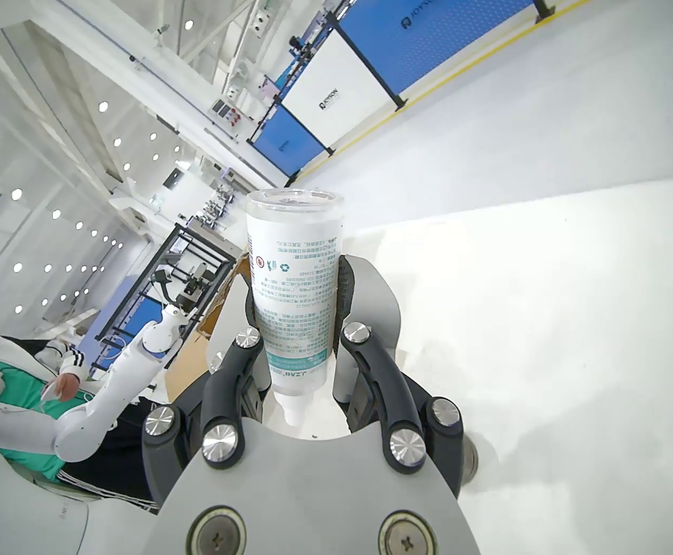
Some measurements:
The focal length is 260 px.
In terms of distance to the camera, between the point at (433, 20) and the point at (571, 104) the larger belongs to the point at (433, 20).
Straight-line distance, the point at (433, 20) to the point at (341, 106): five feet.
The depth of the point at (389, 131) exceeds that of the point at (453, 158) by four feet.
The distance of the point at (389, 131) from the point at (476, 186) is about six feet.
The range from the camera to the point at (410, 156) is seven feet.
